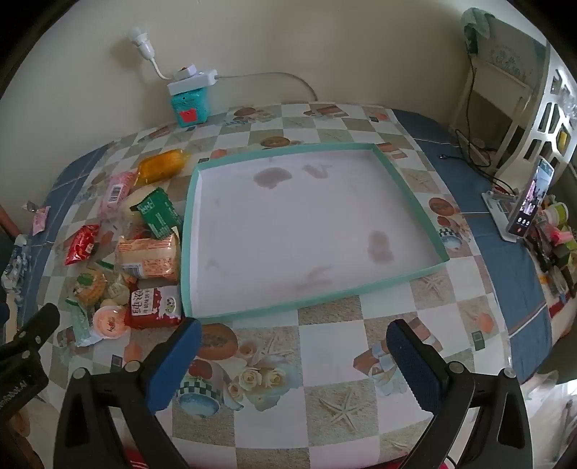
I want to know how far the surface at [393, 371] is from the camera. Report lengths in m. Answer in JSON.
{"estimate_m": 0.180}

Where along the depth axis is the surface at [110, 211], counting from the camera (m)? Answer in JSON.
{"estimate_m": 0.265}

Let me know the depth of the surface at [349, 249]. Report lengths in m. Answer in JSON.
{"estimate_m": 0.250}

